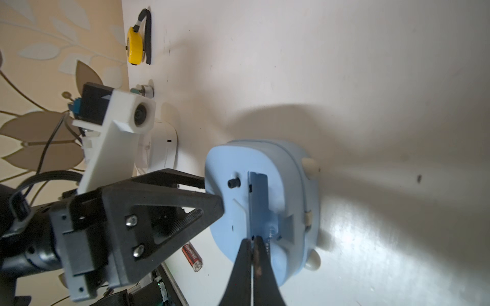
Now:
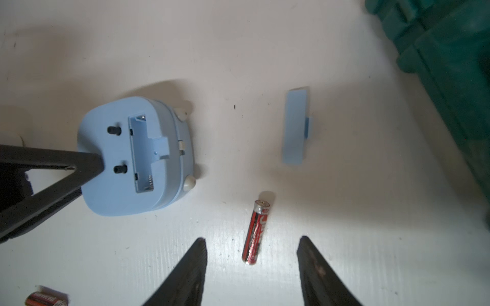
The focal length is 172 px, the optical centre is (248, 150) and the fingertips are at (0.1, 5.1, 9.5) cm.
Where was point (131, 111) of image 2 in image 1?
[252, 166]
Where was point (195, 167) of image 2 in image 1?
[320, 233]
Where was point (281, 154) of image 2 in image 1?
out of view
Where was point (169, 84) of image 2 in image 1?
[297, 108]
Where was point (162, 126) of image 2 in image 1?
[288, 200]
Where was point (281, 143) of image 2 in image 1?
out of view
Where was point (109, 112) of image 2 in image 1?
[230, 158]
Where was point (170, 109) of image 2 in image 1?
[298, 165]
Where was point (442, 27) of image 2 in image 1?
out of view
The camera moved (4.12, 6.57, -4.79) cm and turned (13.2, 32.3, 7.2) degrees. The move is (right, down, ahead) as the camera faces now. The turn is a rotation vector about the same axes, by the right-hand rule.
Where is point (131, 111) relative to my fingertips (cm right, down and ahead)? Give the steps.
Same point in image 1: (252, 166)
Lens distortion: small
Corrected for the turn = (252, 166) rotated by (-13.2, -32.3, -7.2) degrees = (147, 221)
Disparity in y = 221 - 111 = 110 px
Pixels from centre = 221 - 150 = 71 px
Depth = (focal length * move down - pixels from centre * move ahead) / disparity = (172 * 6.57 - 71 * (-4.79)) / 110 = (1130.04 - (-340.09)) / 110 = 1470.13 / 110 = 13.4 cm
Right of the camera ~ -9.2 cm
Down from the camera ~ -2.8 cm
From the fingertips = (right, down, depth) - fingertips = (-9.2, -2.8, 13.4) - (0.1, 5.1, 9.5) = (-9.3, -7.9, 3.9) cm
Would the fingertips close on that exact spot? no
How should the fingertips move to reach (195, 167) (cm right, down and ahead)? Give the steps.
Same point in image 1: (320, 233)
Lens distortion: small
Corrected for the turn = (320, 233) rotated by (-13.2, -32.3, -7.2) degrees = (234, 274)
Disparity in y = 274 - 167 = 107 px
Pixels from centre = 274 - 150 = 124 px
Depth = (focal length * move down - pixels from centre * move ahead) / disparity = (172 * 6.57 - 124 * (-4.79)) / 107 = (1130.04 - (-593.96)) / 107 = 1724 / 107 = 16.1 cm
Right of the camera = (x - centre x) * depth / focal length = (195 - 248) * 16.1 / 172 = -5.0 cm
Down from the camera = (y - centre y) * depth / focal length = (167 - 150) * 16.1 / 172 = 1.6 cm
From the fingertips = (right, down, depth) - fingertips = (-5.0, 1.6, 16.1) - (0.1, 5.1, 9.5) = (-5.1, -3.5, 6.6) cm
Would the fingertips close on that exact spot? no
